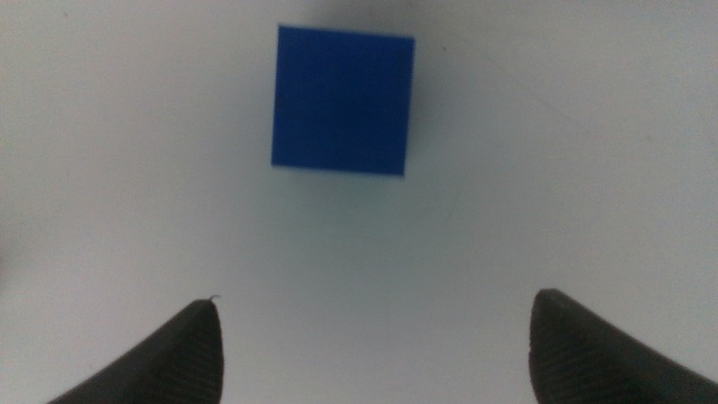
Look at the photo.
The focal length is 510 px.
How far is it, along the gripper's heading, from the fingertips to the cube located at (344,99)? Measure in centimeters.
~8.0 cm
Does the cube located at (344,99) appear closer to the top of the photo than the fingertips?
yes
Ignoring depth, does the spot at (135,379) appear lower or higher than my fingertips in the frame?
lower
